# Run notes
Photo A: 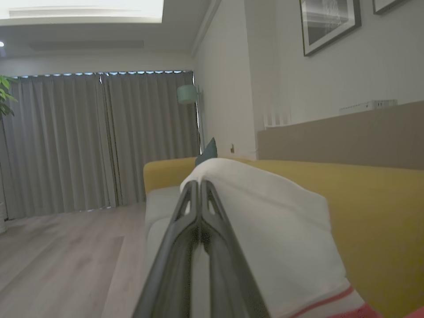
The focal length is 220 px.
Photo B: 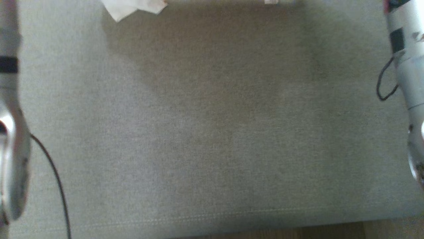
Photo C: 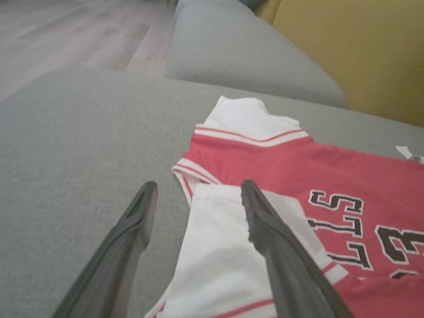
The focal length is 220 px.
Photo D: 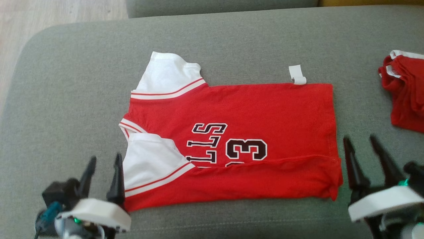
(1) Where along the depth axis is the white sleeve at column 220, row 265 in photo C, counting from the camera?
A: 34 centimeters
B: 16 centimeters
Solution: B: 16 centimeters
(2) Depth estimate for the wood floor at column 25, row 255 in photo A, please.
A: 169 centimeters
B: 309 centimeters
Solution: A: 169 centimeters
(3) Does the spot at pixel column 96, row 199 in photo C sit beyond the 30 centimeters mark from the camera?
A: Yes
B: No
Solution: B: No
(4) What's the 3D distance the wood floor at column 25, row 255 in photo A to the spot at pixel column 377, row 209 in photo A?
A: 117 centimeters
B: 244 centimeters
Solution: B: 244 centimeters
